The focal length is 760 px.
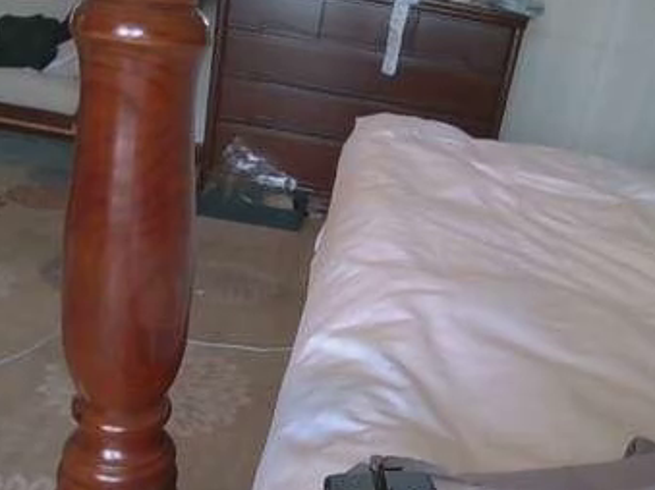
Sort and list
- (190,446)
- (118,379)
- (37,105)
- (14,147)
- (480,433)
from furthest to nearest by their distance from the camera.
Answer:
(14,147) > (37,105) > (190,446) > (118,379) > (480,433)

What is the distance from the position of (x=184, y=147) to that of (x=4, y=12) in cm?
319.3

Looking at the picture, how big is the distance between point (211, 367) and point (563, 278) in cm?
114.8

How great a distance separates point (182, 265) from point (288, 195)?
2512 mm

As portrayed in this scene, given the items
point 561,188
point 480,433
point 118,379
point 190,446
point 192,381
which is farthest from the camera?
point 192,381

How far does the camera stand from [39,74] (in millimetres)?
2865

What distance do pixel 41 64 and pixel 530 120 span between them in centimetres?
209.7

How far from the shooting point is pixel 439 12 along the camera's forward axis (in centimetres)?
294.5

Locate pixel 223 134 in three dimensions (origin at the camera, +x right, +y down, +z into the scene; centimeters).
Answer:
(-42.0, -44.2, 312.1)

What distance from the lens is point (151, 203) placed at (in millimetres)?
543

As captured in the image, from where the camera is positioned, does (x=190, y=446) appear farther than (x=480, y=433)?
Yes

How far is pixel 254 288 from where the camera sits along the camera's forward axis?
7.558 ft

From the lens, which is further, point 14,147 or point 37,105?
point 14,147

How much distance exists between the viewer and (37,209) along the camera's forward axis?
2.654 meters

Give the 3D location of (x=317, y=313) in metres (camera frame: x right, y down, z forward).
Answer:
(-0.009, 0.064, 0.699)

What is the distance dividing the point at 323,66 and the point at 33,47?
111.0cm

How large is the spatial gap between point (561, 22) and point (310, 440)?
129.72 inches

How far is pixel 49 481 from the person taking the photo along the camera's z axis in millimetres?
1305

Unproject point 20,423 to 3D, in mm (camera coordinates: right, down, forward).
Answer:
(-598, 348, 1456)

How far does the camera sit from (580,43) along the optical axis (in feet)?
11.254

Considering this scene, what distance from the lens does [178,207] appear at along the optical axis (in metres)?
0.563

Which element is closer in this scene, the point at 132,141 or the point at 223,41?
the point at 132,141

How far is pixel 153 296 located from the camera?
0.562 meters
